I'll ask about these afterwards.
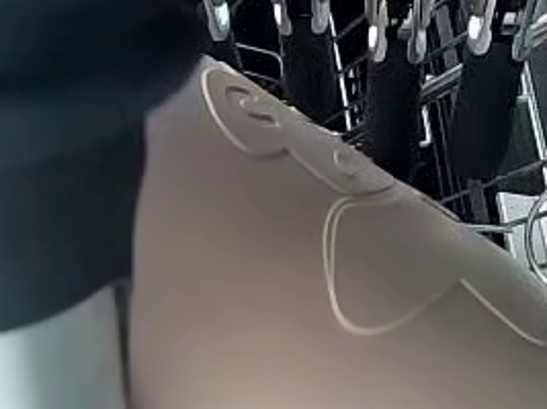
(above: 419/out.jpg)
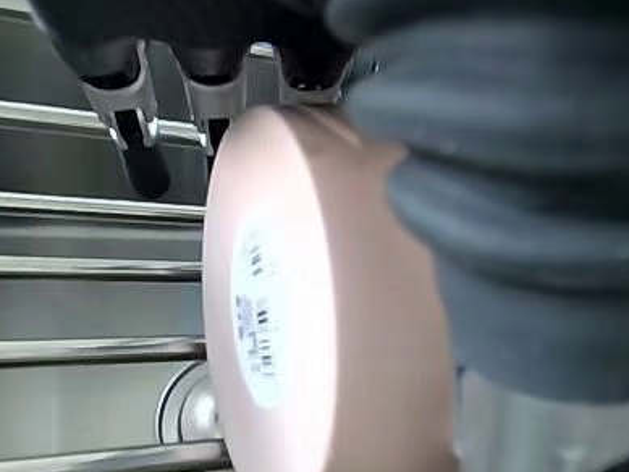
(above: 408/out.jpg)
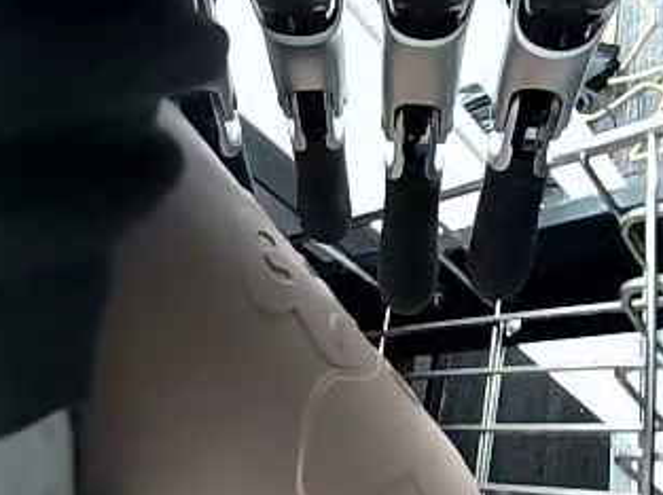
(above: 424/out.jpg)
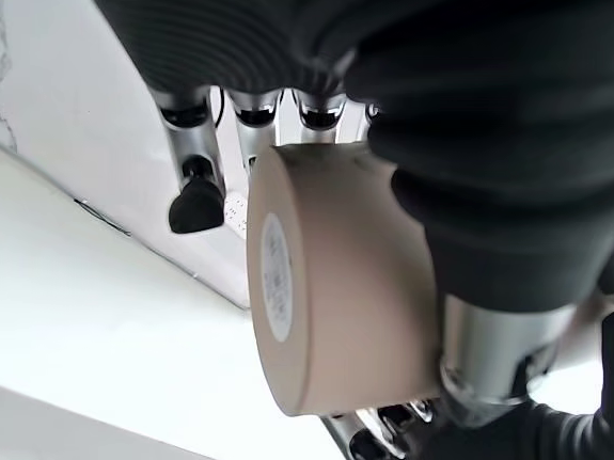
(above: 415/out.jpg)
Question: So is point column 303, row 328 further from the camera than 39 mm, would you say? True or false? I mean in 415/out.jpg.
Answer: true

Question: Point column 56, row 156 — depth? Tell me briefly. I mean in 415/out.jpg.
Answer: The camera is 616 mm from point column 56, row 156.

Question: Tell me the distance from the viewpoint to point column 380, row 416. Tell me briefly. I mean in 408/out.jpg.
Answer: It's 70 mm away.

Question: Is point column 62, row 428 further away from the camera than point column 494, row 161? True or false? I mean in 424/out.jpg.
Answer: false

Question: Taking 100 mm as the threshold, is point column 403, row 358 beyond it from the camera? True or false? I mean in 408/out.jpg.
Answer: false

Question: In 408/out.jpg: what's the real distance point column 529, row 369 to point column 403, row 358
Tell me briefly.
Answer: About 22 mm apart.

